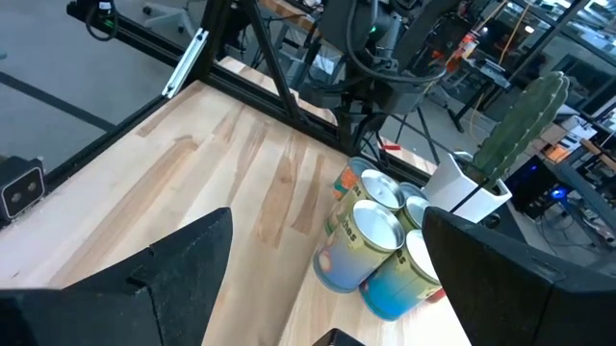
Which is farther from the spot the photo was taken from, the cactus at (531, 114) or the plant pot at (449, 186)? Answer: plant pot
the can at (367, 238), width
(Unit: cm) Leave out the unit. Answer: 6.2
how long the can at (367, 238) in real life
(Unit: cm) Leave out the unit. Answer: 11.6
2.8 cm: is the cactus at (531, 114) wider than that? Write 1 for yes and 0 for no. Answer: 1
At what distance from the camera does the can at (367, 238) appear (cm)? Leave out the unit. Answer: 32.9
